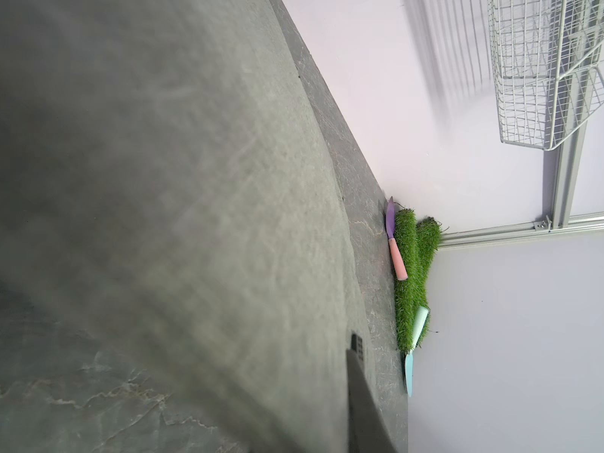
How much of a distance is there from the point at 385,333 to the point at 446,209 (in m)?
0.396

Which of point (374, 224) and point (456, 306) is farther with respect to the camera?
point (456, 306)

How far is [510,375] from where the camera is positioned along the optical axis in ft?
1.908

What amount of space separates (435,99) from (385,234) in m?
0.306

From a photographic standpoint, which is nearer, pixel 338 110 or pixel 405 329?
pixel 338 110

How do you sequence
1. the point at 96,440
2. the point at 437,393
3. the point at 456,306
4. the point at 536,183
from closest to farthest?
1. the point at 96,440
2. the point at 536,183
3. the point at 437,393
4. the point at 456,306

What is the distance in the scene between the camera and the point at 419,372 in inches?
27.14

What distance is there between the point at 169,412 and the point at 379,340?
0.427 metres

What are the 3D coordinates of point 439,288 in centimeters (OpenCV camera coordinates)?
(42.8, 17.9, 76.6)

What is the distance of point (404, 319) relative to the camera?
2.005 ft

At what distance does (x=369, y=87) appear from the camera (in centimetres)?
49.4

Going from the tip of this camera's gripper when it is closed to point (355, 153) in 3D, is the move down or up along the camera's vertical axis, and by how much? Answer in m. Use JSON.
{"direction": "up", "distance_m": 0.201}

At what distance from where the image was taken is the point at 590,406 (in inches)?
19.32

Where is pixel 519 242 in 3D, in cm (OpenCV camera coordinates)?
(62.9, 4.2, 69.9)

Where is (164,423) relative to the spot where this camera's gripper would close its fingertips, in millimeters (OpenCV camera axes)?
(-102, 81, 90)

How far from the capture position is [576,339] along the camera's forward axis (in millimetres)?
546

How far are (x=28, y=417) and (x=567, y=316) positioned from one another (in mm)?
894

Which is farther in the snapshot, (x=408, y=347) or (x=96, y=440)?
(x=408, y=347)

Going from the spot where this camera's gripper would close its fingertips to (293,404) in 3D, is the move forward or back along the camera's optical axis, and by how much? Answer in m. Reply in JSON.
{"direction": "back", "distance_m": 0.044}

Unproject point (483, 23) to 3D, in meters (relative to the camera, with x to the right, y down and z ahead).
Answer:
(0.289, -0.303, 0.385)

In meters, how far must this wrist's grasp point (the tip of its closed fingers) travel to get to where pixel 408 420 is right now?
0.734

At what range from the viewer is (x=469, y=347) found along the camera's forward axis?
65.4 centimetres

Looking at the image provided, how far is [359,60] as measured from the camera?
1.503ft

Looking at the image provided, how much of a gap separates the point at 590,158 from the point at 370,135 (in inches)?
18.01

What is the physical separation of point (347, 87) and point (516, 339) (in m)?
0.696

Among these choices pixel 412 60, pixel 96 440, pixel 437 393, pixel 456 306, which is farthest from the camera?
pixel 456 306

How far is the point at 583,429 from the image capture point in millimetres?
484
